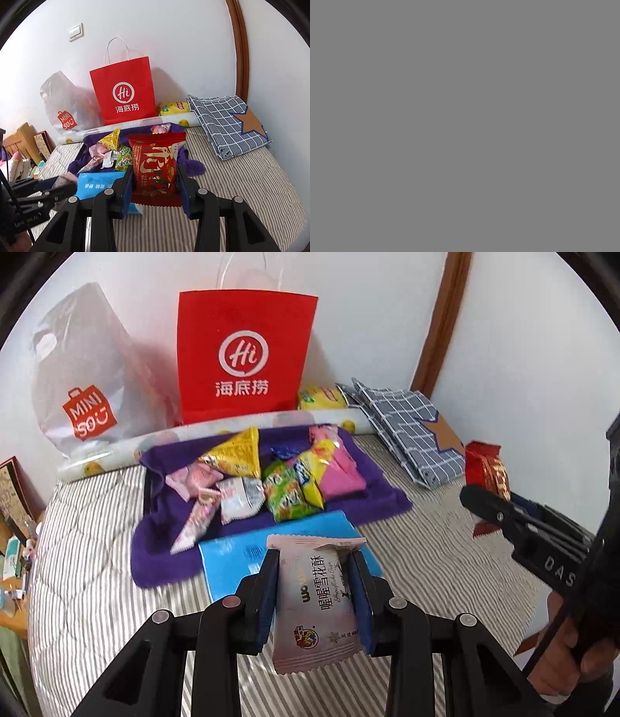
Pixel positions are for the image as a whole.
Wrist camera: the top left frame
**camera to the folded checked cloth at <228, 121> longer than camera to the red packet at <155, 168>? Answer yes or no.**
yes

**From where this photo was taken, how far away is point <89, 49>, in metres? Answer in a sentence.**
Point <89, 49> appears at a camera distance of 0.444 metres.

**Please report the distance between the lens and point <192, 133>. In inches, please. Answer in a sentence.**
From where the picture was taken, point <192, 133> is about 17.2 inches away.

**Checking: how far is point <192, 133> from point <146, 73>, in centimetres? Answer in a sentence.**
Point <192, 133> and point <146, 73> sit about 27.0 centimetres from each other.

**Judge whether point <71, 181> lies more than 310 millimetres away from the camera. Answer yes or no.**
no

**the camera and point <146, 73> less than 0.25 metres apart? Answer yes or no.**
no

